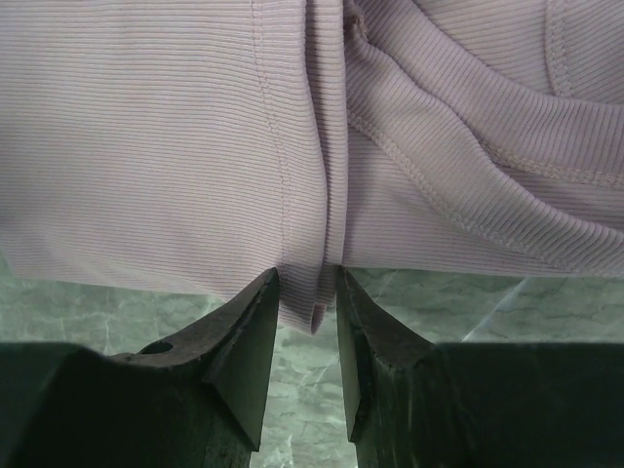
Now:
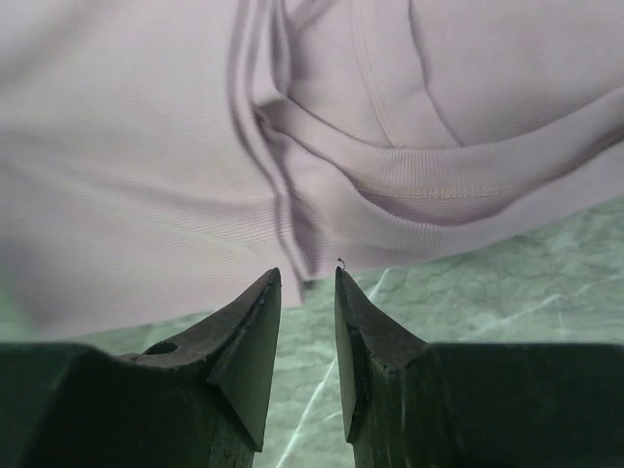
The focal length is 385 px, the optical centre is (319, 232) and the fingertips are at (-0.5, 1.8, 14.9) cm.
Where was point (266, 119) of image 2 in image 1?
[362, 21]
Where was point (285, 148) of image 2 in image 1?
[378, 73]
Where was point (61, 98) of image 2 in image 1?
out of view
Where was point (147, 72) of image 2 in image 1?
out of view
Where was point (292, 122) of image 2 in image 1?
[401, 32]
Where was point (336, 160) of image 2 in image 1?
[457, 102]
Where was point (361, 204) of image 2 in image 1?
[488, 176]
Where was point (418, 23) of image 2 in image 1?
out of view
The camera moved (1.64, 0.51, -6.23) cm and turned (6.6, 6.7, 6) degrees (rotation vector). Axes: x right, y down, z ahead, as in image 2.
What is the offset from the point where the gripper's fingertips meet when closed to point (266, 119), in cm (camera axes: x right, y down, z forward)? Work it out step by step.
Match in image 1: (362, 21)
Lens distortion: small
Corrected for the turn = (362, 21) rotated by (-6.6, -6.7, -6) degrees = (297, 75)
Disparity in y = 75 - 119 = -44 px
Pixels from centre = 75 - 232 = -157 px
Depth = (focal length * move down - pixels from centre * move ahead) / disparity = (385 * 0.51 - (-157) * (-6.23)) / (-44) = (196.35 - 978.11) / (-44) = -781.76 / (-44) = 17.8 cm
Right of the camera = (x - centre x) * depth / focal length = (266 - 319) * 17.8 / 385 = -2.5 cm
Down from the camera = (y - centre y) * depth / focal length = (119 - 232) * 17.8 / 385 = -5.2 cm
Offset = (right, down, depth) - fingertips = (-2.5, -5.2, 17.8) - (-0.5, 1.8, 14.9) = (-2.0, -7.0, 2.9) cm
Between the fingers? no
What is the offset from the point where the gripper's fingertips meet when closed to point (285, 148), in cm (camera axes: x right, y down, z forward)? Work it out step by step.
Match in image 1: (378, 73)
Lens distortion: small
Corrected for the turn = (378, 73) rotated by (-6.6, -6.7, -6) degrees = (317, 121)
Disparity in x = 317 - 285 = 32 px
Pixels from centre = 317 - 319 = -2 px
Depth = (focal length * move right - pixels from centre * move ahead) / disparity = (385 * 1.64 - (-2) * (-6.23)) / 32 = (631.4 - 12.46) / 32 = 618.94 / 32 = 19.3 cm
Right of the camera = (x - centre x) * depth / focal length = (285 - 319) * 19.3 / 385 = -1.7 cm
Down from the camera = (y - centre y) * depth / focal length = (148 - 232) * 19.3 / 385 = -4.2 cm
Offset = (right, down, depth) - fingertips = (-1.7, -4.2, 19.3) - (-0.5, 1.8, 14.9) = (-1.2, -6.0, 4.4) cm
Between the fingers? no
